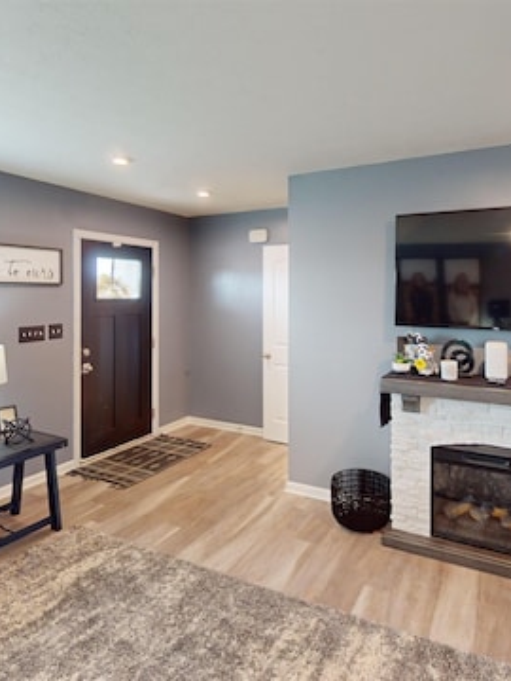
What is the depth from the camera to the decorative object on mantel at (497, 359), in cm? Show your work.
Edges: (497, 341), (496, 384)
Real size across the line of sight: about 25.5 cm
Size in pixels = sqrt((497 - 496)^2 + (384 - 341)^2) = 43 px
Focal length: about 460 px
Depth = focal length * real size / size in pixels = 460 * 25.5 / 43 = 272.8 cm
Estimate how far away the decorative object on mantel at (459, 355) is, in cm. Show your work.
Edges: (460, 339), (460, 376)
Real size across the line of sight: about 24.1 cm
Size in pixels = 376 - 339 = 37 px
Depth = focal length * real size / size in pixels = 460 * 24.1 / 37 = 299.6 cm
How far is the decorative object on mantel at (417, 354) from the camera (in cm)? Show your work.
Edges: (411, 332), (427, 376)
Real size across the line of sight: about 29.7 cm
Size in pixels = sqrt((427 - 411)^2 + (376 - 332)^2) = 47 px
Depth = focal length * real size / size in pixels = 460 * 29.7 / 47 = 290.7 cm
